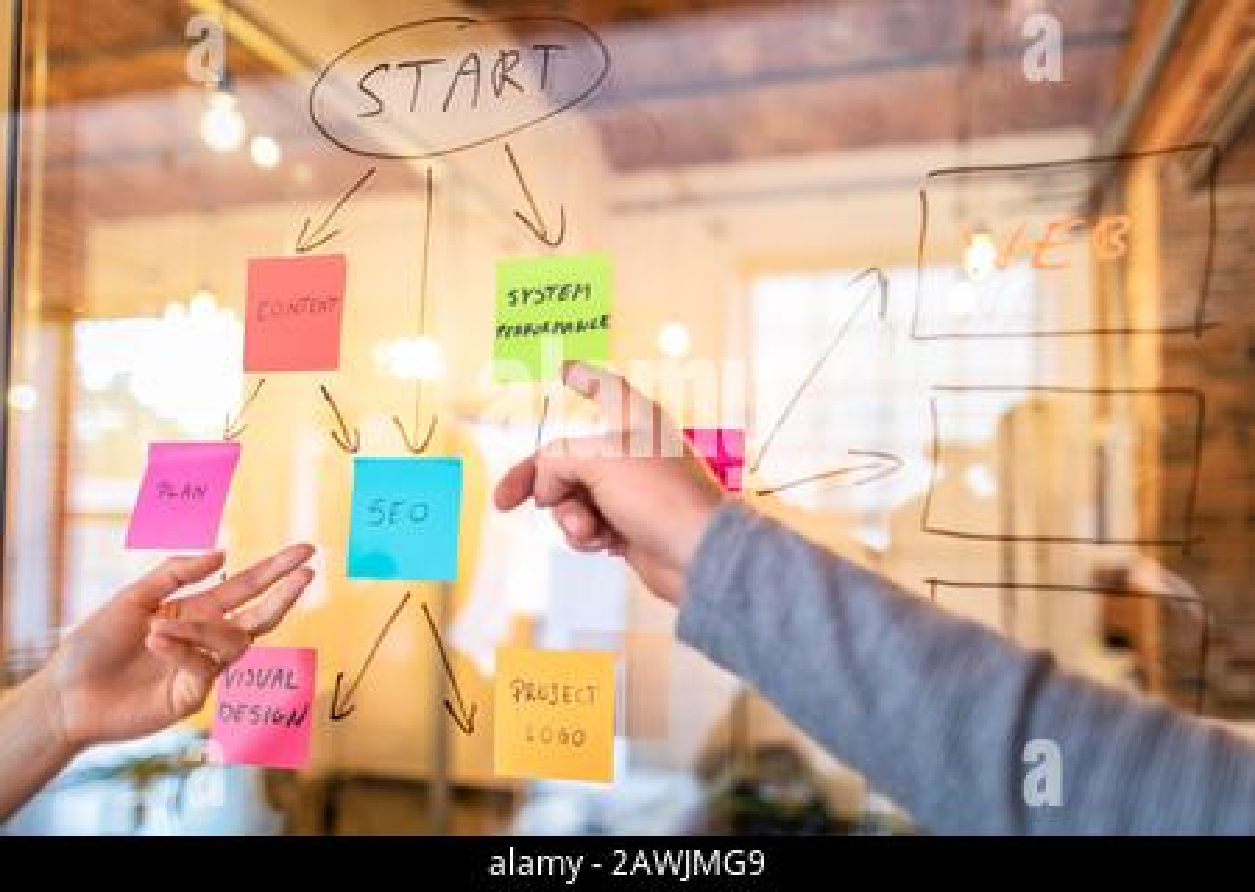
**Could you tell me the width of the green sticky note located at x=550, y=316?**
I'd put it at 0.086 m.

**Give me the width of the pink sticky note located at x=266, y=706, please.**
Roughly 0.077 m.

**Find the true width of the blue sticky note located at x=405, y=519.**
About 0.078 m.

